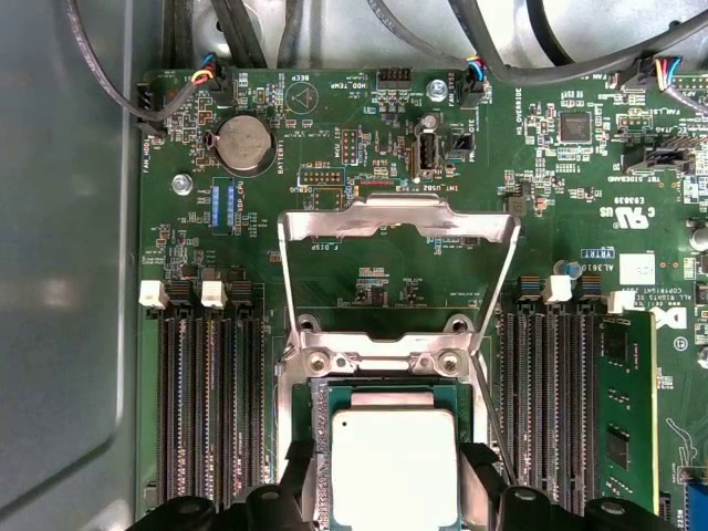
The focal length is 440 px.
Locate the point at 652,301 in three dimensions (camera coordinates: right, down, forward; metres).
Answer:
(0.110, 0.011, 0.160)

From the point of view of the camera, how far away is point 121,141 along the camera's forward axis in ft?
0.507

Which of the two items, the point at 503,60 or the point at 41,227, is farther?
the point at 503,60

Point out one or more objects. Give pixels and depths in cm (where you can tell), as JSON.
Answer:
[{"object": "cpu cover", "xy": [398, 217]}, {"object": "coin battery", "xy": [243, 144], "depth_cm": 15.6}]

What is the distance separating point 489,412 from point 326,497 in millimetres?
65

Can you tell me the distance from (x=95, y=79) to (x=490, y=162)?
0.137 m

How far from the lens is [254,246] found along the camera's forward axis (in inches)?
6.35

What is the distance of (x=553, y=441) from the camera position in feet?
0.511

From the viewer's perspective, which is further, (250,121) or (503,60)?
(503,60)

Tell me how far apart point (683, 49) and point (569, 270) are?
0.109 meters

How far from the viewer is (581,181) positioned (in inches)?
6.35

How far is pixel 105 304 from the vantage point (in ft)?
0.480

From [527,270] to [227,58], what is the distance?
0.146 meters

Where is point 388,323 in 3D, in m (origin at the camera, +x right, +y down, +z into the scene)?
(0.013, 0.019, 0.160)

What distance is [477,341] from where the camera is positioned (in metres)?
0.159

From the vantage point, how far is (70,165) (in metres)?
0.127

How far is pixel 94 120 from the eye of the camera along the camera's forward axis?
139 mm

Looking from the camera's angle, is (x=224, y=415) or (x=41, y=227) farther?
(x=224, y=415)
